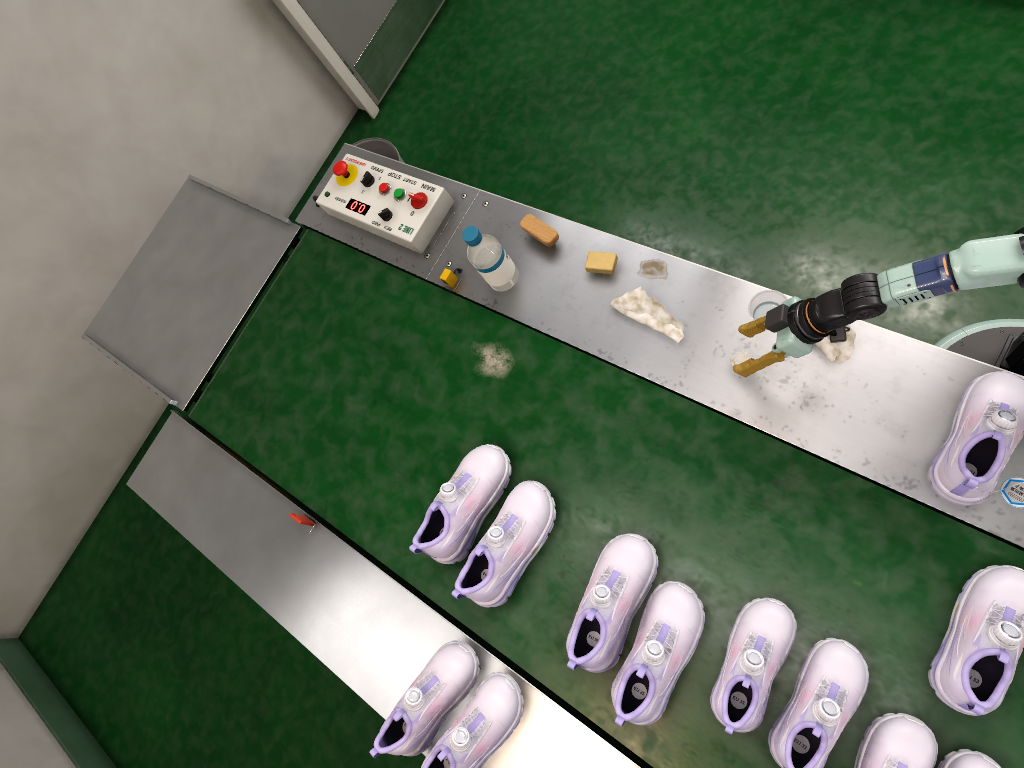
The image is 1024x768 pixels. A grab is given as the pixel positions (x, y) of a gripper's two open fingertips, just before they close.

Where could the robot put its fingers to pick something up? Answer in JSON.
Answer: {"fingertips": [[725, 648], [778, 681]]}

